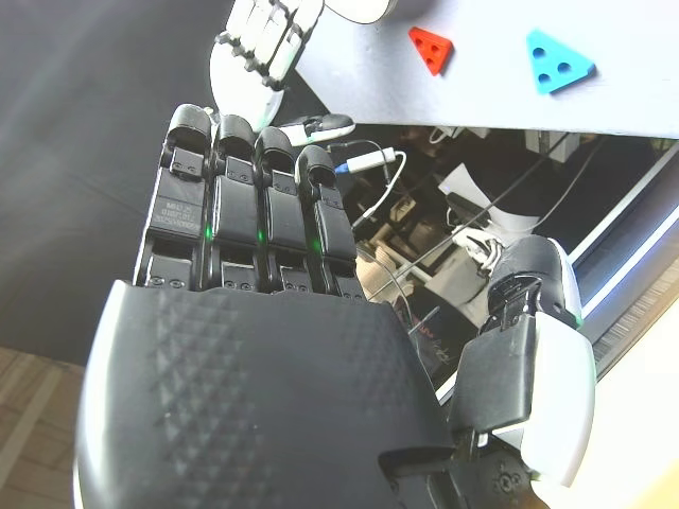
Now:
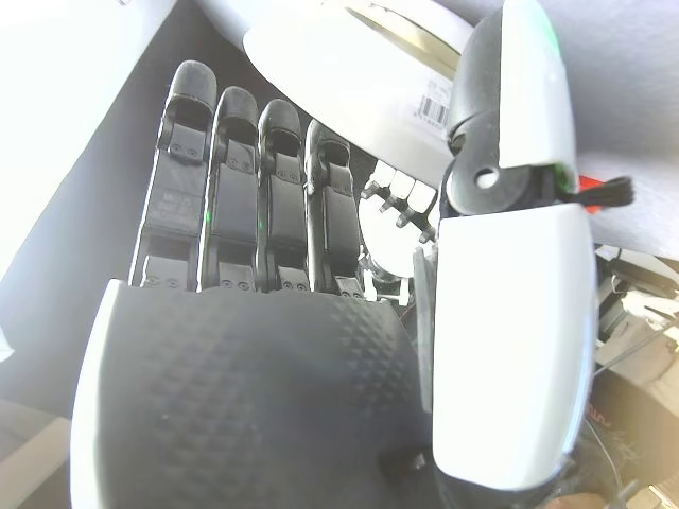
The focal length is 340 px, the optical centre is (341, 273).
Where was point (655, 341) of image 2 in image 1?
[471, 275]
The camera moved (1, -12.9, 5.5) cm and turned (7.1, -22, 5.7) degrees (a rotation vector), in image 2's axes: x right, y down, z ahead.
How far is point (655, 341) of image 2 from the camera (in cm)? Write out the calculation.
Same point in image 1: (471, 275)
Lens distortion: too large to triangulate
Depth ~ 97.1 cm
